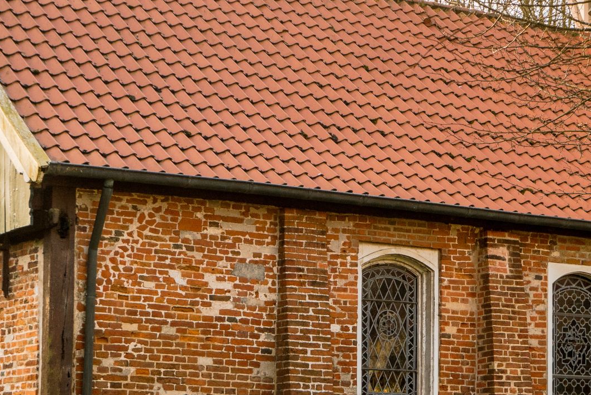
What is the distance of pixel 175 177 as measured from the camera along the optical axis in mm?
14420

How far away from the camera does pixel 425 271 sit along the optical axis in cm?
1651

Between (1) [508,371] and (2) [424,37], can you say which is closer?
(1) [508,371]

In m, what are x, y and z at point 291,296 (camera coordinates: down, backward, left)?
(1.09, -15.29, 0.04)

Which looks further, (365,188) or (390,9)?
(390,9)

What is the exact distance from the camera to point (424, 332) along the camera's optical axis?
53.9ft

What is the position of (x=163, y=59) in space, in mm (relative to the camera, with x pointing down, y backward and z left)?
(-1652, -16572, 1574)

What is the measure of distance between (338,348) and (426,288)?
1.53 m

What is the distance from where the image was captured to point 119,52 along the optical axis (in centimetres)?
1631

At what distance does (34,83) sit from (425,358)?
5530 millimetres

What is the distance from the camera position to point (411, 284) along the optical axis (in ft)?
54.2

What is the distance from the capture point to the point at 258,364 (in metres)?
15.2

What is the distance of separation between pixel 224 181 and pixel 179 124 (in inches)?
44.0

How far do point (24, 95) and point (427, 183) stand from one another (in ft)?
15.7

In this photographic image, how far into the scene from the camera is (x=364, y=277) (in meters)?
16.2

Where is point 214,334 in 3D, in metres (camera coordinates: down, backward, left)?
(1.48, -15.00, 0.87)

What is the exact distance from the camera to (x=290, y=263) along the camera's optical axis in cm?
1540

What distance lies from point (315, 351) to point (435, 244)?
7.21 ft

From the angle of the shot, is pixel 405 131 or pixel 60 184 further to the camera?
pixel 405 131

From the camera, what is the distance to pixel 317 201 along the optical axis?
15499mm

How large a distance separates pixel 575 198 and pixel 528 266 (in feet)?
3.50

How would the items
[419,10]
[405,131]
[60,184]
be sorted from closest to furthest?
[60,184] < [405,131] < [419,10]

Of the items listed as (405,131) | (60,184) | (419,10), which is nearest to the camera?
(60,184)
